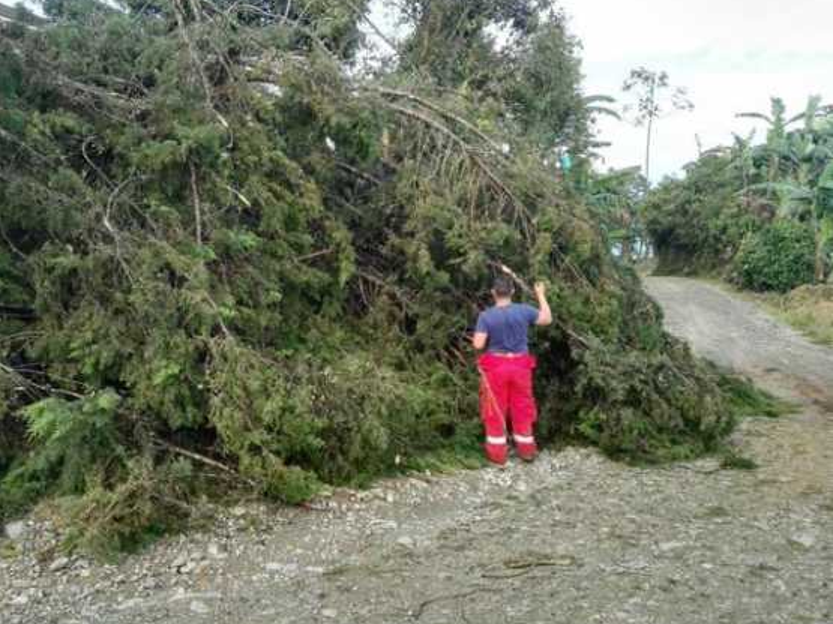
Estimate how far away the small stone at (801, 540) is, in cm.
429.3
